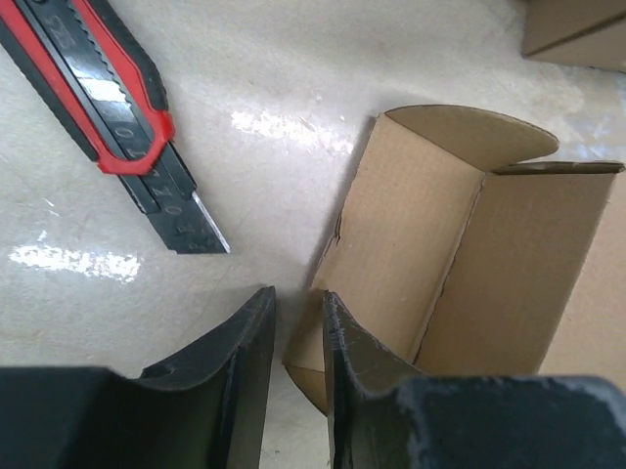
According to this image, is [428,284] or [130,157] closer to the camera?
[130,157]

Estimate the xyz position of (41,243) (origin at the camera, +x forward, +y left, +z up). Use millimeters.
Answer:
(127, 94, -2)

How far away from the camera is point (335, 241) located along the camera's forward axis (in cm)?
15.3

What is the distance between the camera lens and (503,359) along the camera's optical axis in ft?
0.415

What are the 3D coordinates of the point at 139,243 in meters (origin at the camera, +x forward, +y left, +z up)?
(0.135, 0.064, -0.002)

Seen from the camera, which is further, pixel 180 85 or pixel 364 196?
pixel 364 196

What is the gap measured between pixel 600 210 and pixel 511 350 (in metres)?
0.051

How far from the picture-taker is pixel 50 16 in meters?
0.109

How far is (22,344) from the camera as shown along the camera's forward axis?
12.9 cm

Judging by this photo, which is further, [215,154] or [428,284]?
[428,284]

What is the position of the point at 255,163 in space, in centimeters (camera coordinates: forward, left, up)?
(14.3, 2.4, 2.8)

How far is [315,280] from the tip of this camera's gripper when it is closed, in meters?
0.011

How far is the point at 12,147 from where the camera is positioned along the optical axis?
0.121m

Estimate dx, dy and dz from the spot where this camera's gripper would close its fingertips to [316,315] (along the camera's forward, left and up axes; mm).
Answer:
(8, -7, -7)

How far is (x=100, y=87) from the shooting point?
114 mm

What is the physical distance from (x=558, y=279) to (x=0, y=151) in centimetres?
18.0

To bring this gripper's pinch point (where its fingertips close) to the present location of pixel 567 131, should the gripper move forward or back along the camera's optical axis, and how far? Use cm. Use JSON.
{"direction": "forward", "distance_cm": 3.2}

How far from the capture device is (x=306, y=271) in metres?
0.154

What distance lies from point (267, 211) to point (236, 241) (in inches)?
0.65

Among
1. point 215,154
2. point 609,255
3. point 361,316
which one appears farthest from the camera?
point 361,316

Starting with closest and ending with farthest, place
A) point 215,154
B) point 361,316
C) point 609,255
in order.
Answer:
point 609,255
point 215,154
point 361,316

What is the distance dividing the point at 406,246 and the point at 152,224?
0.098 meters

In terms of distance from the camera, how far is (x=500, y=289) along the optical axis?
0.136 meters

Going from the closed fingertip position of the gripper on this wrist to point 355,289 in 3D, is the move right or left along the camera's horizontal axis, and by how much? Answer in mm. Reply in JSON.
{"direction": "right", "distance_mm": 23}

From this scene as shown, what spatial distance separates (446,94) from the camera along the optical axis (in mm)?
160
